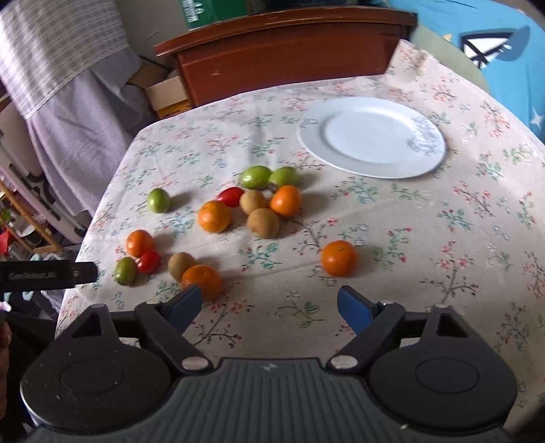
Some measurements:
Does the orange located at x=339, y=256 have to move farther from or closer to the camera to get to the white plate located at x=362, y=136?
farther
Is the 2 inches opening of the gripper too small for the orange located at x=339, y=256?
nope
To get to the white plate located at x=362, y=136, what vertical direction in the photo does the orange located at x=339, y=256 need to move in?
up
